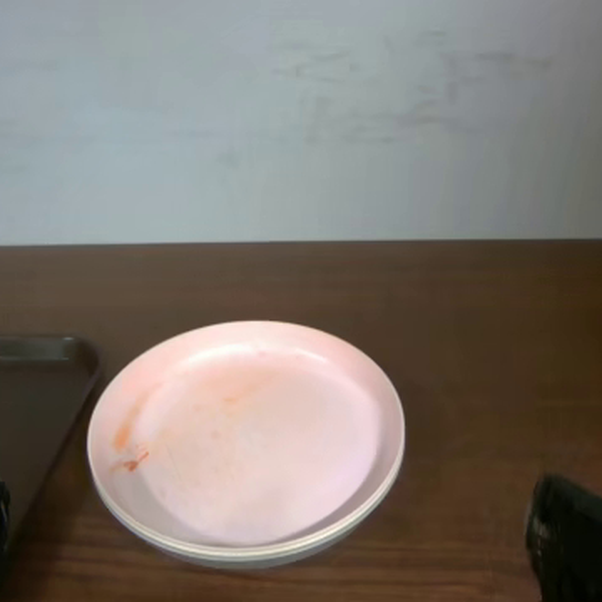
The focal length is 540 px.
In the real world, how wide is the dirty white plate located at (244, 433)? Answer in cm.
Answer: roughly 18.3 cm
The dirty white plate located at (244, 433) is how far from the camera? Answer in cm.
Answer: roughly 34.0 cm
